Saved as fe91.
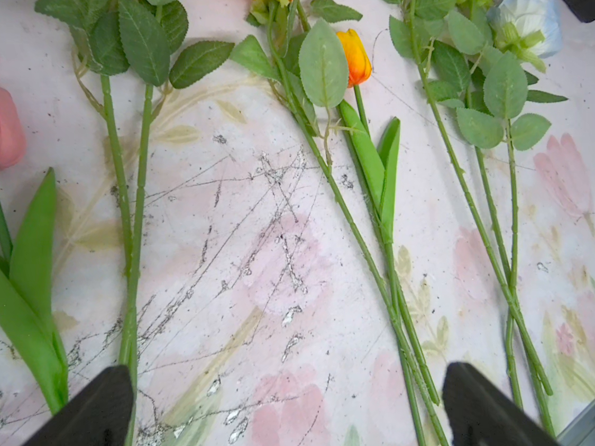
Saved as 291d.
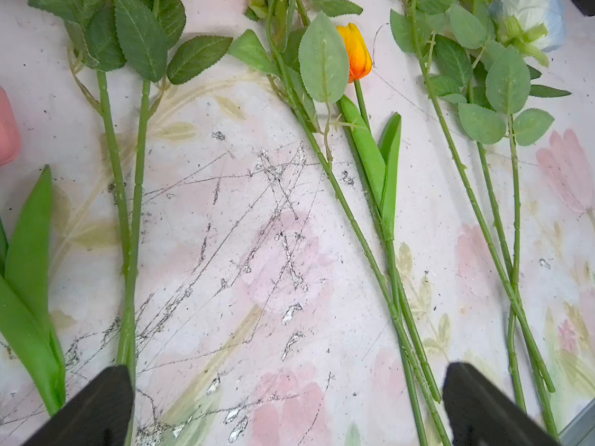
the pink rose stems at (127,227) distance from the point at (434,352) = 26 centimeters.
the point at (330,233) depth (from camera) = 28 centimeters.
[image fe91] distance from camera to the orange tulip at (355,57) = 28 centimeters.
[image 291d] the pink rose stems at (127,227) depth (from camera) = 22 centimeters.
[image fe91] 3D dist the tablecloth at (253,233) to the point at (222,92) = 10 centimeters.
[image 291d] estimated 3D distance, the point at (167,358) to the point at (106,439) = 14 centimeters.
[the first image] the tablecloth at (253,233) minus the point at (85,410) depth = 18 centimeters.
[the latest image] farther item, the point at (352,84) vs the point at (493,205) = The point at (493,205).
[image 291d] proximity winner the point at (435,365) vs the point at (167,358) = The point at (167,358).
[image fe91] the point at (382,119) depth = 33 centimeters.
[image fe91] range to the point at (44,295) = 19 centimeters.
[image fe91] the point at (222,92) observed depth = 26 centimeters.
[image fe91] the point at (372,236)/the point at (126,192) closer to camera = The point at (126,192).
